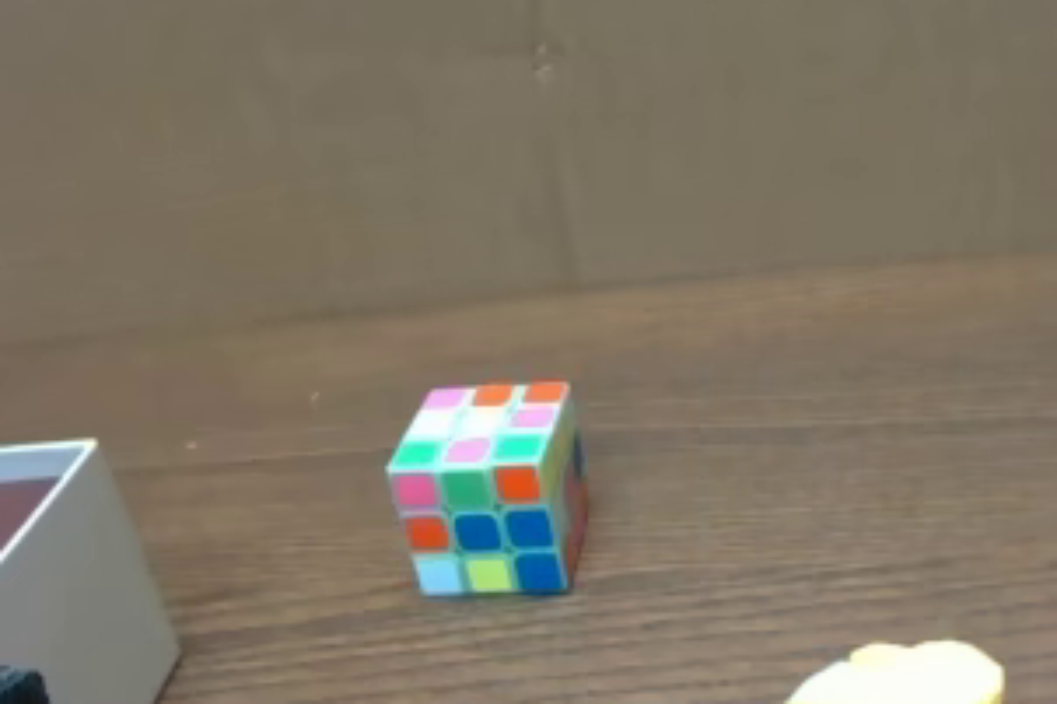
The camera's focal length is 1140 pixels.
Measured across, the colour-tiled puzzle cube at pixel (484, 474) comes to 7 cm.
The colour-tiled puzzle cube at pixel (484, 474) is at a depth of 39 cm.
